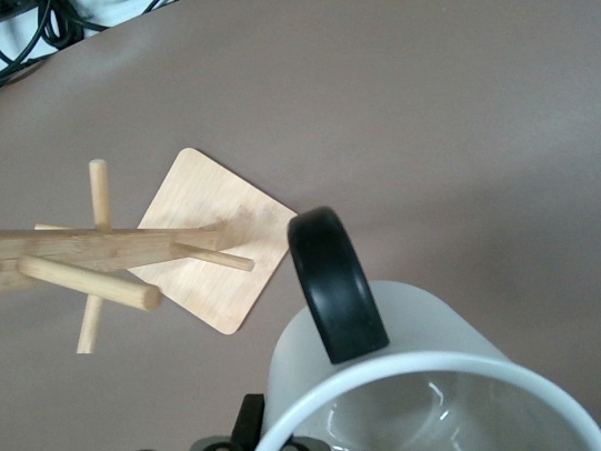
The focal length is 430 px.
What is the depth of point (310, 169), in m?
0.48
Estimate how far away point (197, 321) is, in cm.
51.1
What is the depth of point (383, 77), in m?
0.46
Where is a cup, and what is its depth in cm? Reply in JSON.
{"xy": [437, 402], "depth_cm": 18.7}
